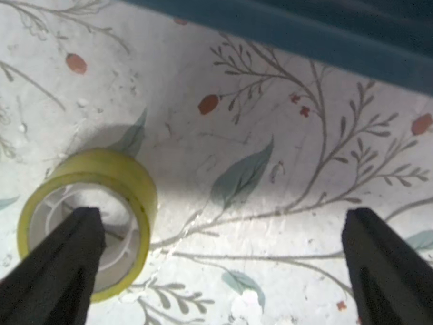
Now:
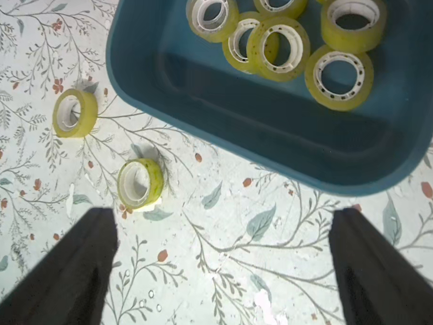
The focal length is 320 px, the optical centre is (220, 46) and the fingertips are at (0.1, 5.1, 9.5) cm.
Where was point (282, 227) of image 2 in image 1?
[286, 177]
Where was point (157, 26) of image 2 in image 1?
out of view
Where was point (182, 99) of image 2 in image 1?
out of view
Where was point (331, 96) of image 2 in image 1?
out of view
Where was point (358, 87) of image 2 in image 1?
out of view
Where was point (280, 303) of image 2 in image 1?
[282, 303]
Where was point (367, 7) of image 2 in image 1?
out of view
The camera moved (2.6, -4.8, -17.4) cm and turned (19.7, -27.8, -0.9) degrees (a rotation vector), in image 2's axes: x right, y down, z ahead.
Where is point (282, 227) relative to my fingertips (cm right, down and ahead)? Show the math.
In image 1: (286, 177)
Lens distortion: small
Corrected for the turn = (286, 177) rotated by (-19.7, 27.8, 0.9) degrees = (538, 418)
Parallax in x = 538 - 282 = 256 px
Pixels from centre = 538 - 220 = 318 px
Depth = (focal length * move right - pixels from centre * move ahead) / parallax = (320 * 2.6 - 318 * (-17.4)) / 256 = (832 - (-5533.2)) / 256 = 6365.2 / 256 = 24.9 cm
Right of the camera ~ 4.8 cm
Down from the camera ~ 13.2 cm
From the fingertips = (right, down, depth) - fingertips = (4.8, 13.2, 24.9) - (0.1, 5.1, 9.5) = (4.7, 8.1, 15.4) cm
Between the fingers? no
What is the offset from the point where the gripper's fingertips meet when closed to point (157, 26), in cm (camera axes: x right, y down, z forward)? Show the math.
In image 1: out of view, so can't triangulate
Estimated depth ~ 32.4 cm
Right of the camera = (x - centre x) * depth / focal length = (157 - 220) * 32.4 / 320 = -6.4 cm
Down from the camera = (y - centre y) * depth / focal length = (26 - 46) * 32.4 / 320 = -2.0 cm
From the fingertips = (right, down, depth) - fingertips = (-6.4, -2.0, 32.4) - (0.1, 5.1, 9.5) = (-6.5, -7.1, 22.9) cm
Between the fingers? no
